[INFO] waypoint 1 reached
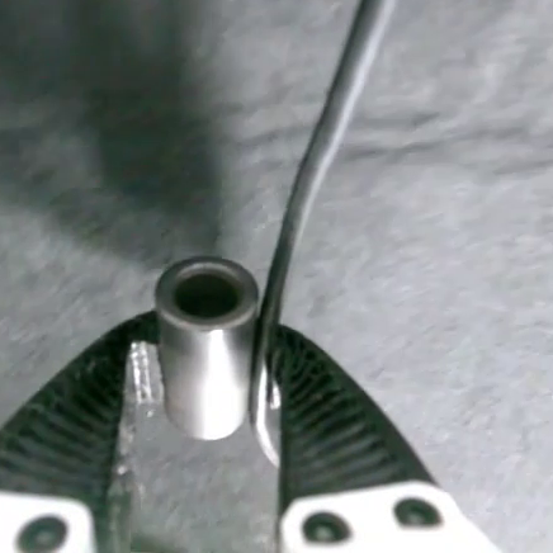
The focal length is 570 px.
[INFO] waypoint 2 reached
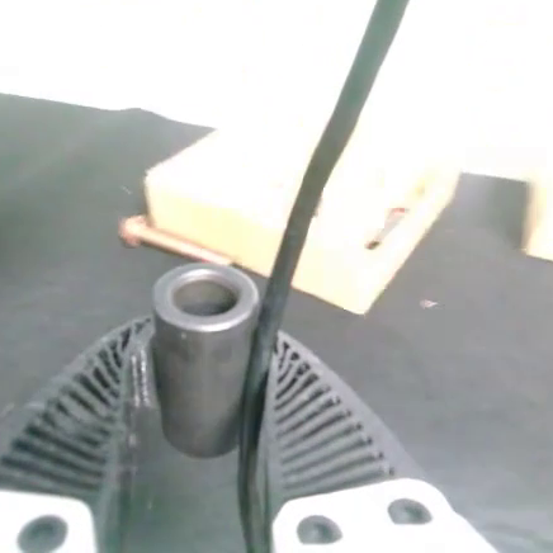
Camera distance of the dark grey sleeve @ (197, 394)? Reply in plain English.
11.1 cm, roughly.
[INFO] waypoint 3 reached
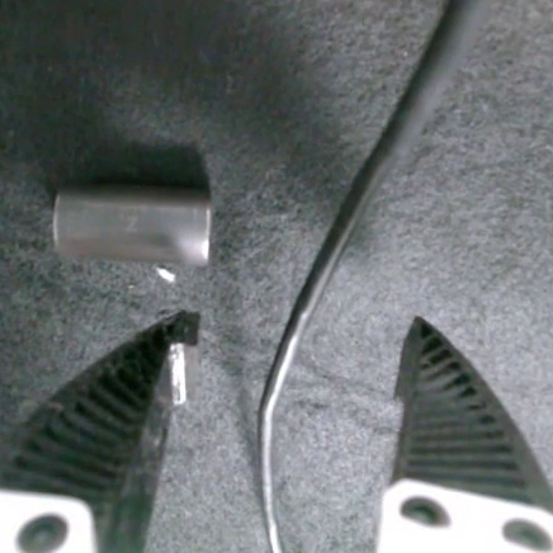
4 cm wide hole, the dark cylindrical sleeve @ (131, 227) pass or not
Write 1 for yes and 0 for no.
1
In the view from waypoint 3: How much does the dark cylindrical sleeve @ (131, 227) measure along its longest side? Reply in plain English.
I'd put the dark cylindrical sleeve @ (131, 227) at 4.2 cm.
